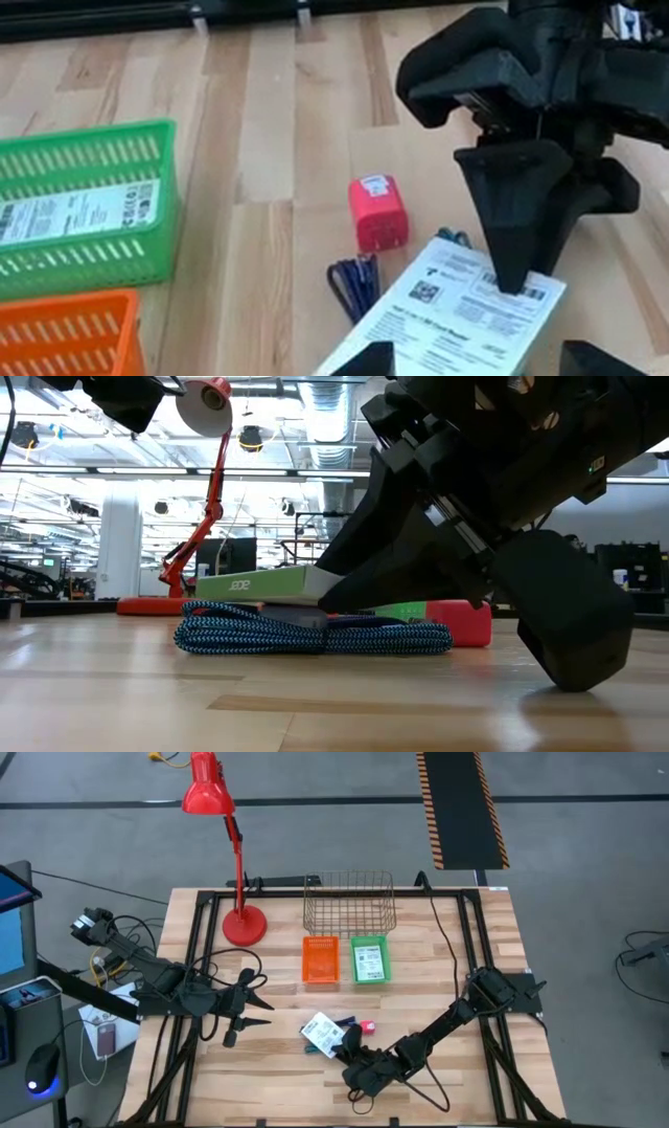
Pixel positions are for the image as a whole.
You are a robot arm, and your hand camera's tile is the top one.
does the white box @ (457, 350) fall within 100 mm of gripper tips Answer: no
